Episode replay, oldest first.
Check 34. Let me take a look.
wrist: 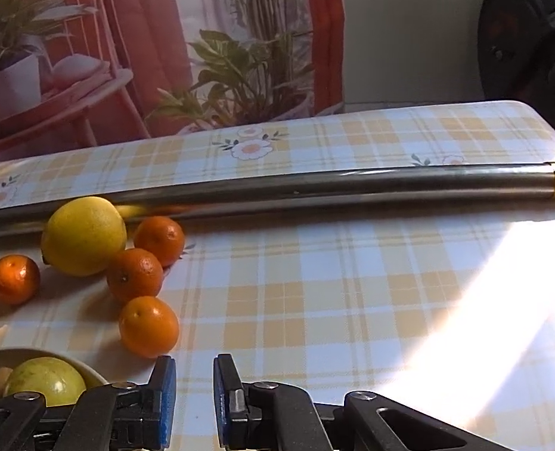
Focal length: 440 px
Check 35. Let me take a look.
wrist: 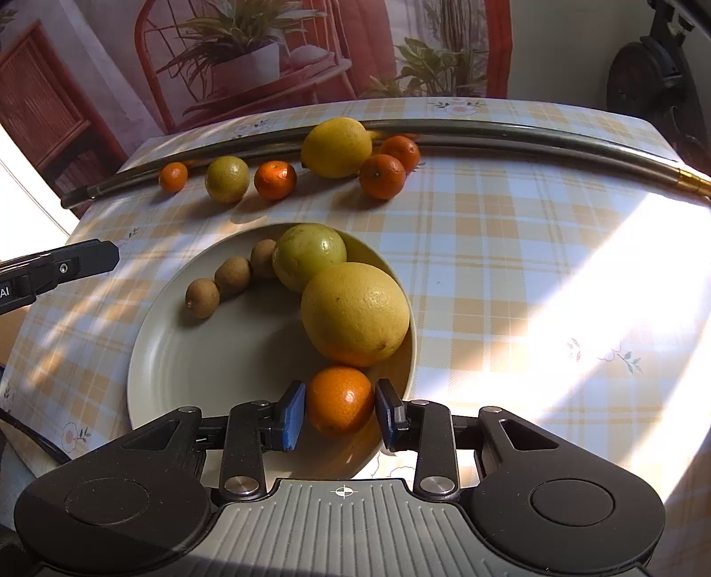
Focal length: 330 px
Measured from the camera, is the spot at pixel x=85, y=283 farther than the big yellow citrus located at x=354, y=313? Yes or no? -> yes
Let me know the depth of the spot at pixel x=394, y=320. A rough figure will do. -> 16 centimetres
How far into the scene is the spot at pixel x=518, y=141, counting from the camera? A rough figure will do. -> 25 centimetres
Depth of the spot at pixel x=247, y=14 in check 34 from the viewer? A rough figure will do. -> 79 centimetres
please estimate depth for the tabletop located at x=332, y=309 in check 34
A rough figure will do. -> 28 centimetres
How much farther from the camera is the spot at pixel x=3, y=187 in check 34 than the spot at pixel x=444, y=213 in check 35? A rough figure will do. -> 18 centimetres
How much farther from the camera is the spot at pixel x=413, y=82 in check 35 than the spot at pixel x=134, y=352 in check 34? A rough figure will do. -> 43 centimetres
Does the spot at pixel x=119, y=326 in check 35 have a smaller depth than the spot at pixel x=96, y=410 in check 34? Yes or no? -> no
